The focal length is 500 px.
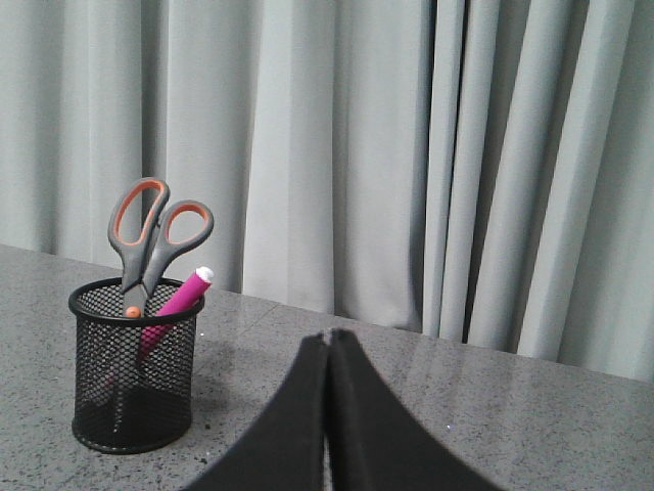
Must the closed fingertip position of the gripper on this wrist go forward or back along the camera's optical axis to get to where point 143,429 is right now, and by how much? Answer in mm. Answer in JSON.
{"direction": "forward", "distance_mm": 221}

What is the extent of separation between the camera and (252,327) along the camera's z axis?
1.860 ft

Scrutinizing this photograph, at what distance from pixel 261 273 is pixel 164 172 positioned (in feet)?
0.68

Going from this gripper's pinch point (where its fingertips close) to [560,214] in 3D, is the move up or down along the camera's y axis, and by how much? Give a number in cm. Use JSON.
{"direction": "up", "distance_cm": 5.5}

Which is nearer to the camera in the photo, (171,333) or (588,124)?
(171,333)

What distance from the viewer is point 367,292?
0.67 metres

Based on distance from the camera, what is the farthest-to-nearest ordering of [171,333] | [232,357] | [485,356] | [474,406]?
[485,356]
[232,357]
[474,406]
[171,333]

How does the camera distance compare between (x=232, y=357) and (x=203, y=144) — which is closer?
(x=232, y=357)

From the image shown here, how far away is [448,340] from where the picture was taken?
0.61 m

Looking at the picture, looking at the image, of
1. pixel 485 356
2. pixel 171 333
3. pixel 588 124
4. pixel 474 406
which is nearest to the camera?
pixel 171 333

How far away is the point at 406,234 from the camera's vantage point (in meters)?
0.64

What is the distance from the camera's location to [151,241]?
40.7 centimetres

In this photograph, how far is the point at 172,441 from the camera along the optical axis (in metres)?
0.35

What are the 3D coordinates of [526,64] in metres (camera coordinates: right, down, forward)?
(0.212, -0.184, 0.547)

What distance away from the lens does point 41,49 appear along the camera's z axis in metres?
0.71

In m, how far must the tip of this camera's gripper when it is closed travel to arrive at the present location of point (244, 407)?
0.32

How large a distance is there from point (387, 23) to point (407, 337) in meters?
0.37

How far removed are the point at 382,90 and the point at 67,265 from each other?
488 mm

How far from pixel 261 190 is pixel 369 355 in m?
0.26

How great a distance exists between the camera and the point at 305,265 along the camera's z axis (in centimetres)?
64.6

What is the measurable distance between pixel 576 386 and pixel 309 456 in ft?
1.79

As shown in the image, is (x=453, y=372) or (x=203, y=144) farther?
(x=203, y=144)

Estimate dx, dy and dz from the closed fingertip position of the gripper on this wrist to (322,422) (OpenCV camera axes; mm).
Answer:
(-2, -2, -39)

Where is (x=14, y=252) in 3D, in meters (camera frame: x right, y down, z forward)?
(-0.455, 0.025, 0.726)

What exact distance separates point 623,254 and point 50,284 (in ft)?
2.23

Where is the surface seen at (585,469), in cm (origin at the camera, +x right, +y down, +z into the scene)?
(19.4, 17.8, 38.5)

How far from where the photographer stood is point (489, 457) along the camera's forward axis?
1.262 feet
